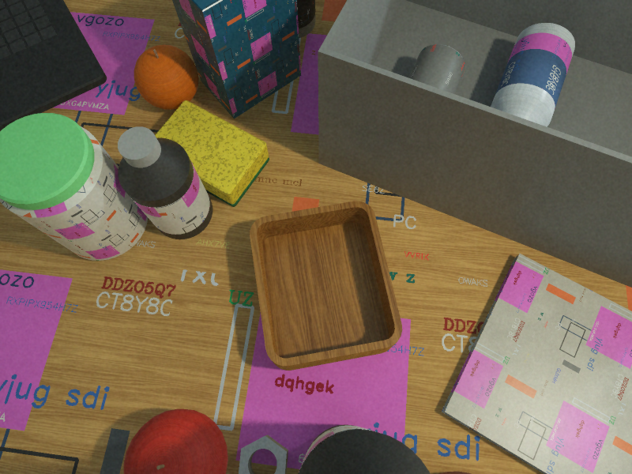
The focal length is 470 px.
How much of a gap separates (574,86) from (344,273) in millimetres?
351

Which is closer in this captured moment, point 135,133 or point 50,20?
point 135,133

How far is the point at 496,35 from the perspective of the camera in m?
0.57

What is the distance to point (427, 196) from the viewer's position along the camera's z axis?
1.568 ft

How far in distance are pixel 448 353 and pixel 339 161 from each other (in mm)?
218

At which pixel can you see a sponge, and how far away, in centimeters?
(216, 151), 48.4 centimeters

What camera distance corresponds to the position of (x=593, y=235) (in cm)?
41.4

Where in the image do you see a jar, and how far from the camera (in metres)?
(67, 186), 0.360 metres

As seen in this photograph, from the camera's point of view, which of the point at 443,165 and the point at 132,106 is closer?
the point at 443,165

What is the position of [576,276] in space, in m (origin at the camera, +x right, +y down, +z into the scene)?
(0.258, 0.040, 0.469)

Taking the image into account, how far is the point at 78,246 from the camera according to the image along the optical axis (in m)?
0.43

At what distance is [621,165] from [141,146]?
35.1 cm

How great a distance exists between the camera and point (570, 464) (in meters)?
0.40

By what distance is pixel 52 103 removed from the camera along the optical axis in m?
0.54

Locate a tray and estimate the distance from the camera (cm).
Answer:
(323, 286), 46.5 cm

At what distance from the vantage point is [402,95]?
360mm

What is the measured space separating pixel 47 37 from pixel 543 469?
69.2 cm

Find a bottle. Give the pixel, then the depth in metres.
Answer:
(536, 73), 0.478 metres

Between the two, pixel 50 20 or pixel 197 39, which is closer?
pixel 197 39

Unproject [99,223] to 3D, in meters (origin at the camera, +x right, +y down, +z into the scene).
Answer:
(-0.189, -0.011, 0.413)

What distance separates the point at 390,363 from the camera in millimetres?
441
